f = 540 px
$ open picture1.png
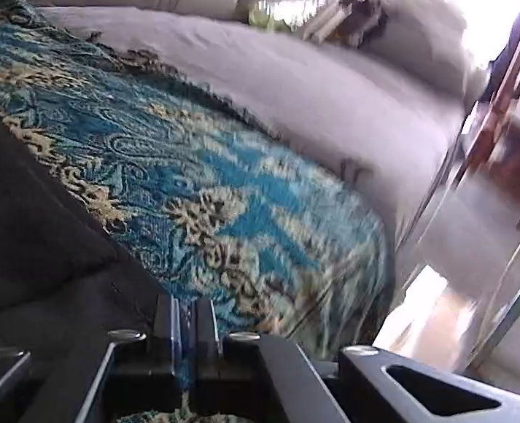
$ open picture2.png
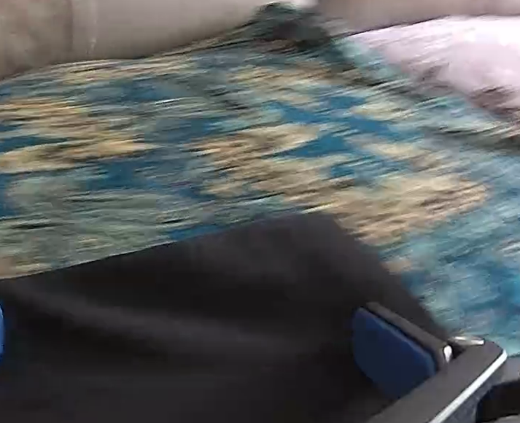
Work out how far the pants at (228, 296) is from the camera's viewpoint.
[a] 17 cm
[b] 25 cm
a

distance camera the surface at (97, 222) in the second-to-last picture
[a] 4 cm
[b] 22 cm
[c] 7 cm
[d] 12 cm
b

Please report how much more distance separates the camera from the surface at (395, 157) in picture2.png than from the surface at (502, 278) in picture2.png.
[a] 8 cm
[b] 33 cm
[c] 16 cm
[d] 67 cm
a

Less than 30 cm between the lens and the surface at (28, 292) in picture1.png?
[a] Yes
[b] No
a

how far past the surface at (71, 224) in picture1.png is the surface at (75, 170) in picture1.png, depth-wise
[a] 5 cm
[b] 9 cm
a

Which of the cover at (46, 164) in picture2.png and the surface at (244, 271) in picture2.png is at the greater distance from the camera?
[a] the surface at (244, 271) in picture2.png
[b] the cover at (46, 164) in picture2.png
b

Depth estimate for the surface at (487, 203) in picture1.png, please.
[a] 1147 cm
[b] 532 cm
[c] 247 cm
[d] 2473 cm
c

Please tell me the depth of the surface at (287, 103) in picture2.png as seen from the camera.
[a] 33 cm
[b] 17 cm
a

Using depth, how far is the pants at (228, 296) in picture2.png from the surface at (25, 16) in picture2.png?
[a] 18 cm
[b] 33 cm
b

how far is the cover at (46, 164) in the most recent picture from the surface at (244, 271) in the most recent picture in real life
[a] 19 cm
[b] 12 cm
b

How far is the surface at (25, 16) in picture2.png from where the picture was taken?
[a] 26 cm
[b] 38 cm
b

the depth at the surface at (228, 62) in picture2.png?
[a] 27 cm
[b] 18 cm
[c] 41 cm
c

